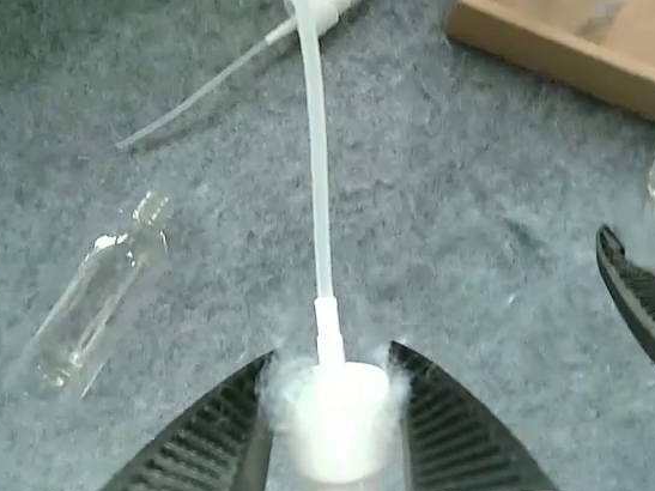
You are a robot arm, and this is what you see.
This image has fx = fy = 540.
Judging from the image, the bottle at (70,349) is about 5 inches long.
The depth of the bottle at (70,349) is 11 inches.
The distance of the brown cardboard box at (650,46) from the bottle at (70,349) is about 13 inches.
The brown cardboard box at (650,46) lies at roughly 10 inches from the camera.
